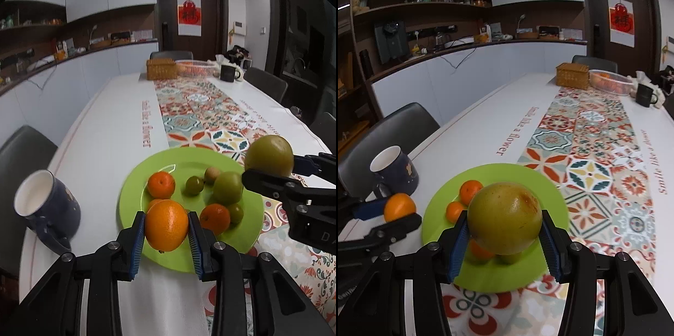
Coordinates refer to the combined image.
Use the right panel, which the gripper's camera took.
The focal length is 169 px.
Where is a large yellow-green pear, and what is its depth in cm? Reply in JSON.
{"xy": [504, 222], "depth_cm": 8.6}
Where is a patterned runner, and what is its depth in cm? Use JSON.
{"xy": [592, 156], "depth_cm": 33.2}
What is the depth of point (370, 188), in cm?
34.2
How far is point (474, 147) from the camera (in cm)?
40.1
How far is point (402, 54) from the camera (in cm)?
90.1
